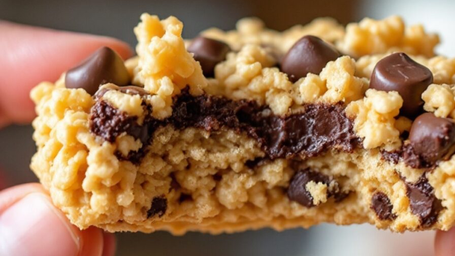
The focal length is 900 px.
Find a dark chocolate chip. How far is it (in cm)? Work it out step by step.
Location: (98, 71)
Edge pixels: (65, 81), (124, 64)
Span in the image = √((124 - 65)² + (81 - 64)²) = 61 px
Actual span ≈ 1.0 cm
Depth = focal length × actual span / span in the image = 900 × 1.0 / 61 = 14.8 cm
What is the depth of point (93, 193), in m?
0.137
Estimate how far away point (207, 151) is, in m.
0.146
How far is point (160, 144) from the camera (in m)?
0.142
